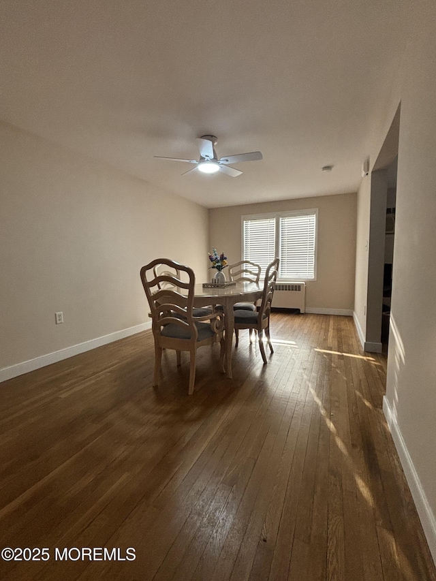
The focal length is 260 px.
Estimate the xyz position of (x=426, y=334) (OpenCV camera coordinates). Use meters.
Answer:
(0.89, 0.19, 1.13)

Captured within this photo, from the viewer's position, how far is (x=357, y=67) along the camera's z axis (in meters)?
1.73

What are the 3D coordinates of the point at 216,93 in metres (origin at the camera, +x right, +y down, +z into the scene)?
(-0.01, -1.49, 2.00)

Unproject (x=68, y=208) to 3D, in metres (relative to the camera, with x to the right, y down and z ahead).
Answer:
(-1.70, -0.94, 3.00)

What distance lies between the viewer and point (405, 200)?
153cm

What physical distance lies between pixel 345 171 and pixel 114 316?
3.87 meters

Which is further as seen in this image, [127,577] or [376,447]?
[376,447]

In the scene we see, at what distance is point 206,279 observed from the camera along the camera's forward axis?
617 centimetres

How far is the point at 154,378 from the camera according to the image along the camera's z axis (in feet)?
7.54

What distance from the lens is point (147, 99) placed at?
2062 mm

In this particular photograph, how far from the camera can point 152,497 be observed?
120cm

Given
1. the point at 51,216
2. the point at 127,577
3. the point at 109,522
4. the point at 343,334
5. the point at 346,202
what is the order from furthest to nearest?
1. the point at 346,202
2. the point at 343,334
3. the point at 51,216
4. the point at 109,522
5. the point at 127,577

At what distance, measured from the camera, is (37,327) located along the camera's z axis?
272cm

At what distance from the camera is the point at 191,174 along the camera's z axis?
3.82m

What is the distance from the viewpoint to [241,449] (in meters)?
1.50

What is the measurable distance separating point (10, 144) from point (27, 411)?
92.6 inches

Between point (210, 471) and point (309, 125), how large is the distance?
9.45 ft

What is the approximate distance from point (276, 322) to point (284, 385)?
252 centimetres

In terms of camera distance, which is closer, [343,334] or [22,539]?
[22,539]

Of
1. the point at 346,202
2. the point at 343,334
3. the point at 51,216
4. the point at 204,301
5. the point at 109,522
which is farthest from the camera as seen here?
the point at 346,202

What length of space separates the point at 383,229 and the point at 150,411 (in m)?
2.96

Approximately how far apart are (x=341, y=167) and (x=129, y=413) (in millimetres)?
3896
